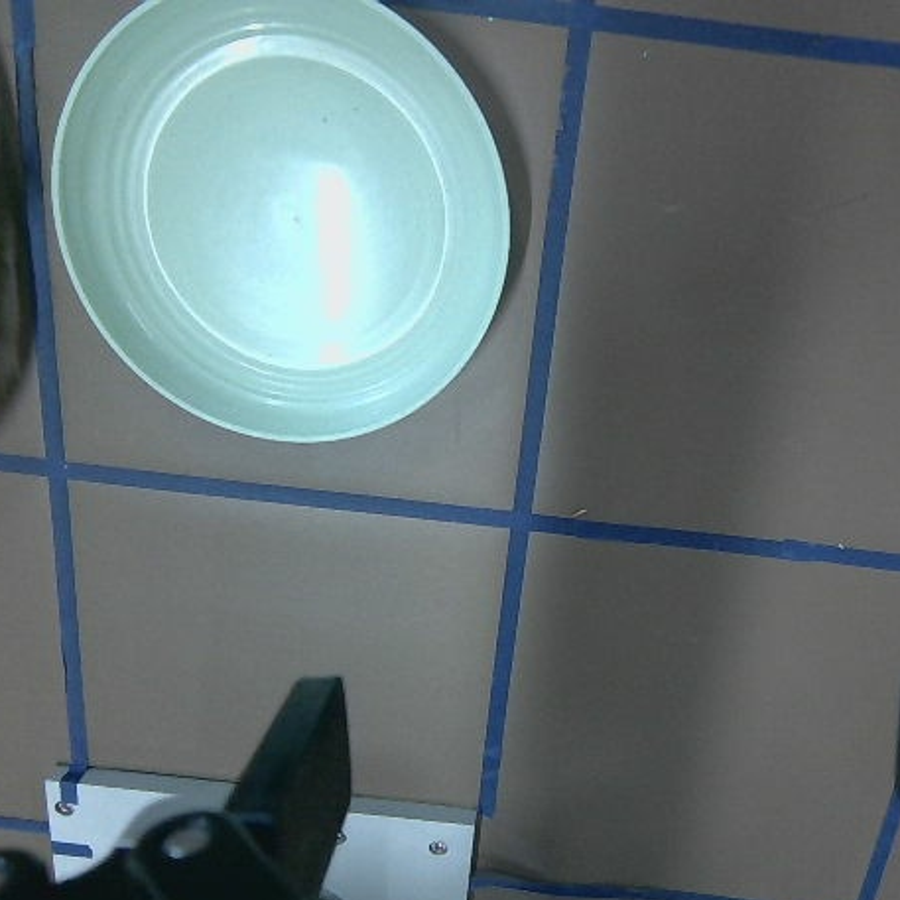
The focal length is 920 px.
Looking down the gripper's axis, the fingertips are behind the plate at x=278, y=195 by 10.8 inches.
With respect to the gripper tips, the lateral displacement of the plate at x=278, y=195 is 5.6 inches left.
According to the wrist camera, the plate at x=278, y=195 sits relative to the claw's center line at 4.2 inches up.
